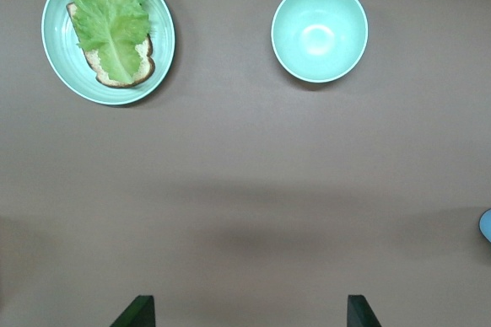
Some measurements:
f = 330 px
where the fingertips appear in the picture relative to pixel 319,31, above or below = below
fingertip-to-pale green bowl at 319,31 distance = 44.3 cm
